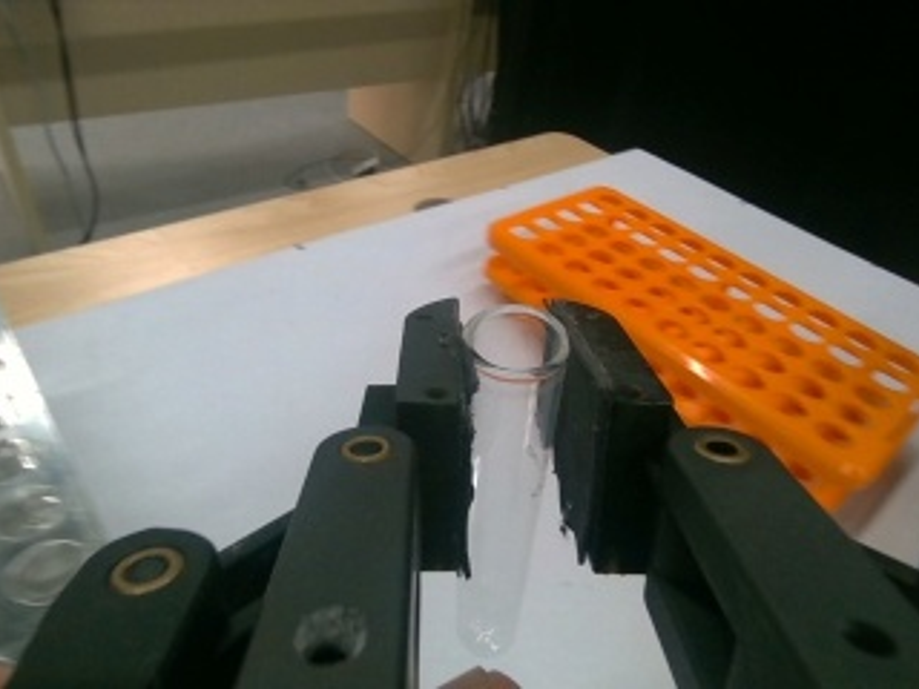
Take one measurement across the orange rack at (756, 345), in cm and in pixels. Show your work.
True size ≈ 24.5 cm
Edges: (515, 213), (900, 448)
Size in pixels = √((900 - 515)² + (448 - 213)²) = 451 px
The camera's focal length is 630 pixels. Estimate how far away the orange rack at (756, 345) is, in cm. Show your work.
Distance = focal length × true size / size in pixels = 630 × 24.5 / 451 = 34.2 cm
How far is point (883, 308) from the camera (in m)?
0.46
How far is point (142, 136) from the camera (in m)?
2.06
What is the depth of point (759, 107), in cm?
110.7
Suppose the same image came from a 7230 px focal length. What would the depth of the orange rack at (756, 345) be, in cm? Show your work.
Distance = focal length × true size / size in pixels = 7230 × 24.5 / 451 = 392.8 cm
